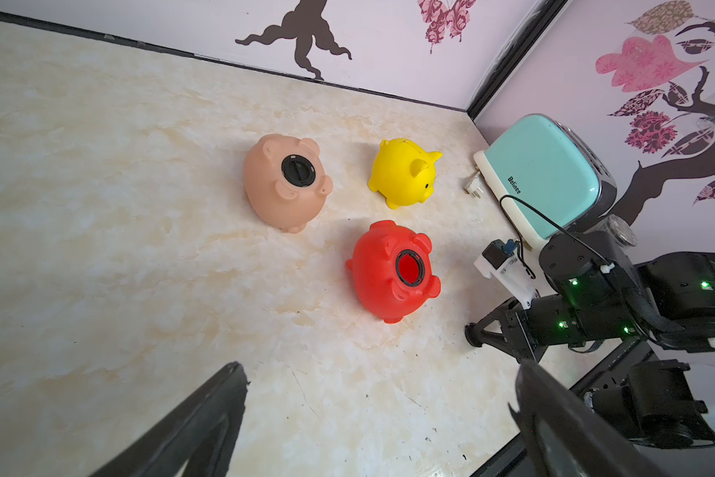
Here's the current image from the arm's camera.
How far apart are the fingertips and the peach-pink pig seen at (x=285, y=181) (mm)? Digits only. 282
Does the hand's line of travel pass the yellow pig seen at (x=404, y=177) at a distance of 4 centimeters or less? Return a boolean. false
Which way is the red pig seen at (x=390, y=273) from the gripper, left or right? right
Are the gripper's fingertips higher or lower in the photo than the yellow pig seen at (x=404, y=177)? lower
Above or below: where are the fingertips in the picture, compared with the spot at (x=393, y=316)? below
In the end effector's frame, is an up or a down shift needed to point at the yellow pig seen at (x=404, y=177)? down
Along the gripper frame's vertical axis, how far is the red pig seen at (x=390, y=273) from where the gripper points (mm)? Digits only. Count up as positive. -115
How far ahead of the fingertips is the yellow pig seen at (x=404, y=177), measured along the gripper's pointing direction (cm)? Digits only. 38.7
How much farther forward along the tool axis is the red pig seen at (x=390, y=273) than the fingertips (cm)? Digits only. 20.5
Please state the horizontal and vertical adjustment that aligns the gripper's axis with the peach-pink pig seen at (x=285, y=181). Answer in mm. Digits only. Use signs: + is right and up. [-110, -28]
